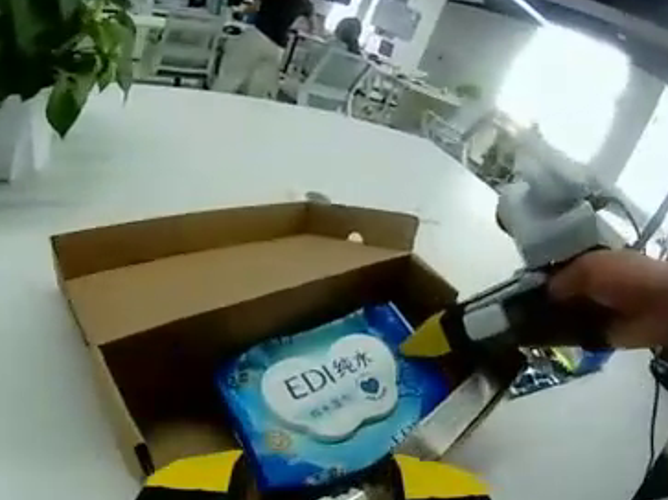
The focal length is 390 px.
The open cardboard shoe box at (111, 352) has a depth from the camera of 18.0cm.
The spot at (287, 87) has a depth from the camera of 253.0cm.
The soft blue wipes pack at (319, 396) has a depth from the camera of 25.7cm.
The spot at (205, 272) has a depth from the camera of 29.8cm.
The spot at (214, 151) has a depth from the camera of 63.4cm.
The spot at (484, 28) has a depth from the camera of 464.2cm.
